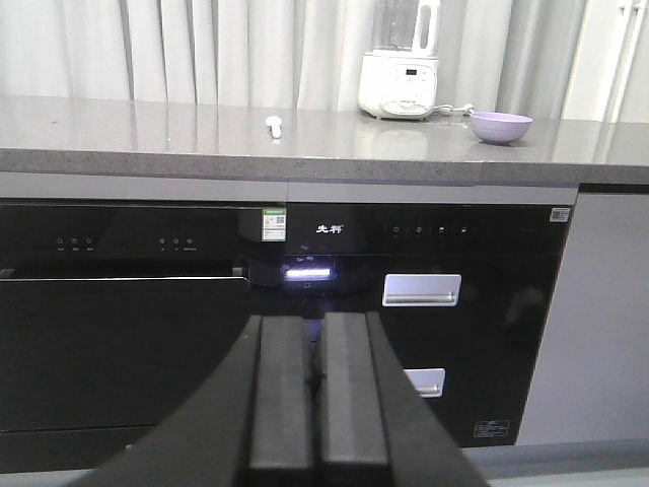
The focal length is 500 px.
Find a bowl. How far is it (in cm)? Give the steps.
Position in the image: (494, 127)
Edge pixels: (471, 126), (526, 130)
Apparent size = sqrt((526 - 471)^2 + (130 - 126)^2) = 55 px
Real size ≈ 11.6 cm
Depth = focal length * real size / apparent size = 500 * 11.6 / 55 = 105.5 cm
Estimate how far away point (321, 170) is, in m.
0.934
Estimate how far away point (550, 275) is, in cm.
109.2
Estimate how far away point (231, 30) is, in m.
1.423
